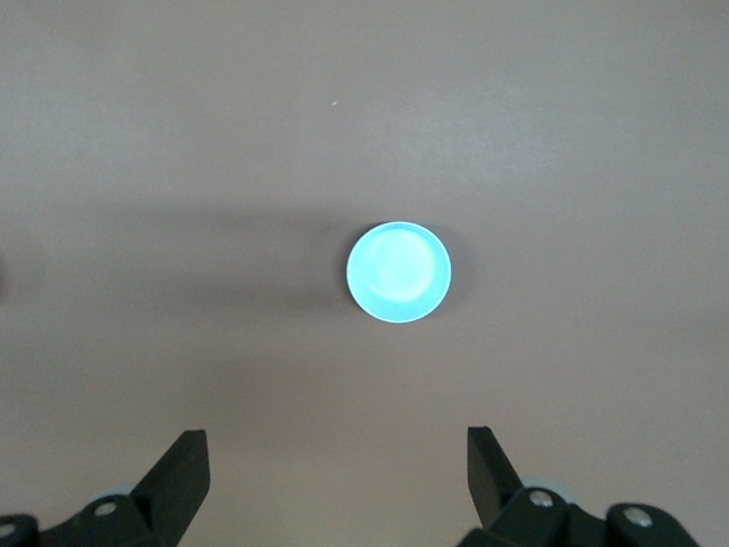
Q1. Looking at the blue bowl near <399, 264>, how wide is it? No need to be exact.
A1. About 12 centimetres.

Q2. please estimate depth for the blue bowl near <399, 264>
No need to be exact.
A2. Depth: 55 centimetres.

